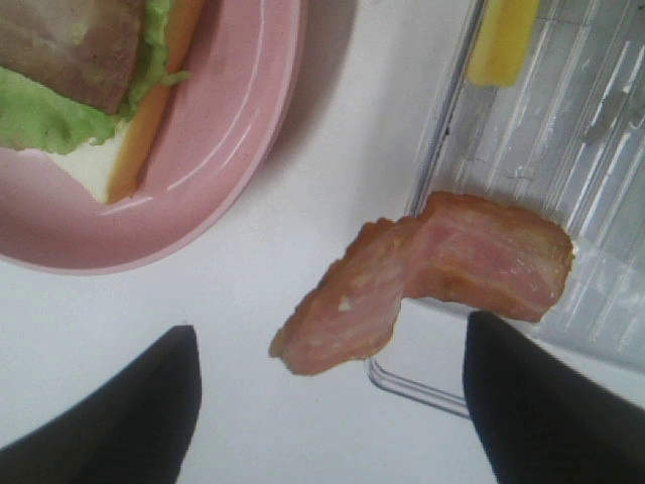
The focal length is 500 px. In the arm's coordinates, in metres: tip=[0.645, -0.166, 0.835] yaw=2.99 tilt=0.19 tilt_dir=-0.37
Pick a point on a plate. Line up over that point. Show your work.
Plate: pixel (225, 115)
Where the gripper would land: (330, 332)
Offset right in the picture ≈ -0.052 m
Offset up in the picture ≈ 0.046 m
Picture right, in the arm's axes = (cos(yaw), sin(yaw)) = (cos(2.99), sin(2.99)) = (-0.989, 0.151)
Picture up, in the arm's axes = (-sin(yaw), cos(yaw)) = (-0.151, -0.989)
Move = offset right · picture right + offset up · picture up = -0.052 · (-0.989, 0.151) + 0.046 · (-0.151, -0.989) = (0.044, -0.053) m
Goal = tip + move = (0.645, -0.166) + (0.044, -0.053) = (0.689, -0.219) m
Distance to move = √(0.044² + (-0.053)²) = 0.069 m
Lined up before moving (within 0.02 m)? 0.069 ≥ 0.02, so no
